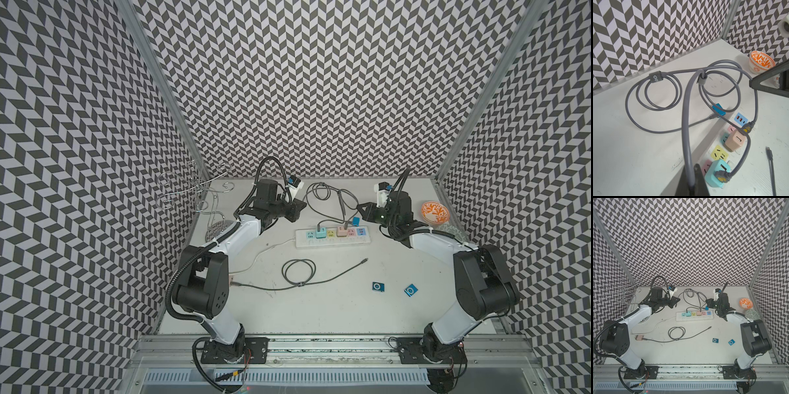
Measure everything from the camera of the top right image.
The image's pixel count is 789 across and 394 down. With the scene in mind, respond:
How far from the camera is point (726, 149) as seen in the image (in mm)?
285

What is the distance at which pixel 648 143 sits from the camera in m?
0.268

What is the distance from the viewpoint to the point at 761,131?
1.186ft

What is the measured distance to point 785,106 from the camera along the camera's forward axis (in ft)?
1.501

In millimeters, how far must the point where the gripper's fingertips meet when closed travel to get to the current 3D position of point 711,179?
153

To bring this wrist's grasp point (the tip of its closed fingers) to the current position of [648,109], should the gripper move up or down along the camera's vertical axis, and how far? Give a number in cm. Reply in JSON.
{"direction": "up", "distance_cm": 2.3}

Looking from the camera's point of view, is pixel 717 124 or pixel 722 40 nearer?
pixel 717 124

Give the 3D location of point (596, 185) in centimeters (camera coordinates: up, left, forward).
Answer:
(-16.5, 19.3, 20.3)

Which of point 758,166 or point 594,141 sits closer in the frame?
point 594,141

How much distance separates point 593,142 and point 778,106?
0.615 meters

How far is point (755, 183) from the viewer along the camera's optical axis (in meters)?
0.263

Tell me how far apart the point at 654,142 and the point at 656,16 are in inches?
13.87

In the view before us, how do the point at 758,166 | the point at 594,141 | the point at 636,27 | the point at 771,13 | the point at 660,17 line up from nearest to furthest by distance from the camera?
the point at 594,141 < the point at 758,166 < the point at 636,27 < the point at 660,17 < the point at 771,13

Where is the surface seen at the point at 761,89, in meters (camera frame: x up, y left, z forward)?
(0.015, -0.134, 0.218)

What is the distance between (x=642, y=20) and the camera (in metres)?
0.326

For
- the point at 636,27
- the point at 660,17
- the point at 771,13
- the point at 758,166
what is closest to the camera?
the point at 758,166

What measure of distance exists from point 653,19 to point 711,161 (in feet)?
1.349

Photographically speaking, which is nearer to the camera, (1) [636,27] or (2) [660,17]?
(1) [636,27]

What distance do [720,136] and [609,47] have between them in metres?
0.379

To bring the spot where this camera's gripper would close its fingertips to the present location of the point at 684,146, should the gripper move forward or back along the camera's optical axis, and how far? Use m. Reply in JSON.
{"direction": "back", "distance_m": 0.025}

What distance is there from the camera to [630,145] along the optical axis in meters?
0.258

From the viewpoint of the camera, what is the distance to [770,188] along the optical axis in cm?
26.4

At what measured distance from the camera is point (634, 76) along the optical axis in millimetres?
401

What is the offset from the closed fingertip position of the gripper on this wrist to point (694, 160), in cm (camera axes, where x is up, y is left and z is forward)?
(-9.0, -1.3, 17.4)

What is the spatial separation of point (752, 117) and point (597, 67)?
503 millimetres

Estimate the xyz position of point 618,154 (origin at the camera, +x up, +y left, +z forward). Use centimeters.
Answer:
(-12.5, 16.9, 24.2)

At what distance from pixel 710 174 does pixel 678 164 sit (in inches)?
3.17
